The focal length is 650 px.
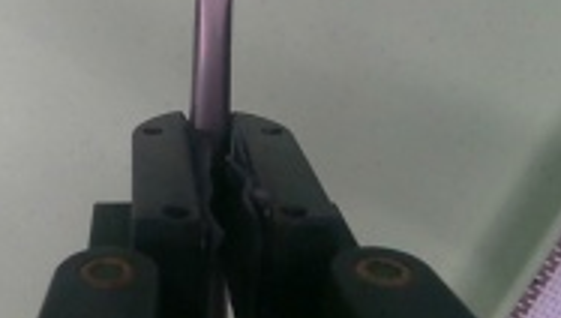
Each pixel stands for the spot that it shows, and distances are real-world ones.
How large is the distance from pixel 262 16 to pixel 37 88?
0.060 metres

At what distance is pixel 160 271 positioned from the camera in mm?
73

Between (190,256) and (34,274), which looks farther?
(34,274)

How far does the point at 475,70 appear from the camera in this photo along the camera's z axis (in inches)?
6.22

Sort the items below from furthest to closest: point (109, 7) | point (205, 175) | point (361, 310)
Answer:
point (109, 7), point (205, 175), point (361, 310)

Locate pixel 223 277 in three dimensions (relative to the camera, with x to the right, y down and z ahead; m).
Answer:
(-0.008, 0.016, 0.088)

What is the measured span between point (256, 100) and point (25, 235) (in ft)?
0.228

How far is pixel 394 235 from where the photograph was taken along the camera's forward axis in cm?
16.2

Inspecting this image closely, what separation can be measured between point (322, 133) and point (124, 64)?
51 mm

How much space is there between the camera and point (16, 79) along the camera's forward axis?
0.159 m

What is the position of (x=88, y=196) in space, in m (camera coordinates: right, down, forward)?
(-0.049, 0.010, 0.162)

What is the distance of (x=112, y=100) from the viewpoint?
0.160 metres

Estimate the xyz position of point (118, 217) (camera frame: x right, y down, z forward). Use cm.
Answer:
(-2.2, 0.8, 8.6)

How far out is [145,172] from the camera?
0.083 metres

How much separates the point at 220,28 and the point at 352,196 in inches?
3.03

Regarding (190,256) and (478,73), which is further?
(478,73)

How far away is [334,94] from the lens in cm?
15.9

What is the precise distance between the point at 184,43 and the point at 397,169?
0.059 metres

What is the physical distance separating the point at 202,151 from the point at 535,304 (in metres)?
0.105

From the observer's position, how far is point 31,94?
0.524 feet

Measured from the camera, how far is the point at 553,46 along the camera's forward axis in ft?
0.516

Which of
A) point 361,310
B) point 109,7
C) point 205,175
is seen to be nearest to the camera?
point 361,310

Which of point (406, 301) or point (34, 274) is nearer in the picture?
point (406, 301)
